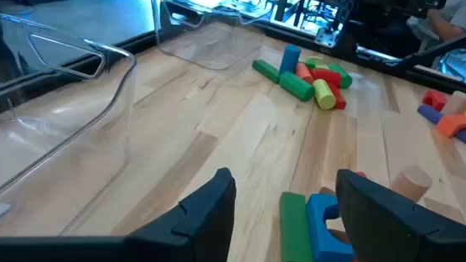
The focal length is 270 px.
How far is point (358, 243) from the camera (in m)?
0.088
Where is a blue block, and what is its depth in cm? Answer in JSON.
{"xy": [333, 254], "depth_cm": 21.9}
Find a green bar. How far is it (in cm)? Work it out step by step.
Pixel: (296, 251)
Edges: (280, 232), (308, 231)
Apparent size = √((308 - 280)² + (232 - 231)²) = 28 px
Physical size ≈ 2.5 cm
Distance = focal length × physical size / apparent size = 270 × 2.5 / 28 = 24.1 cm
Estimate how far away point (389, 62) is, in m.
0.703
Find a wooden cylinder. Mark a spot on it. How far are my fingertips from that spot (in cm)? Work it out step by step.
Where the fingertips would meet: at (285, 184), depth ≈ 11.0 cm
Wooden cylinder: at (411, 183), depth ≈ 26.3 cm
Ahead = object depth - fingertip depth = 26.3 - 11.0 = 15.3 cm
Right of the fingertips ≈ 13.7 cm
Down from the fingertips ≈ 2.7 cm
Total distance = √(ahead² + right² + down²) = √(15.3² + 13.7² + 2.7²) = 20.7 cm
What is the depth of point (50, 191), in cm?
23.7
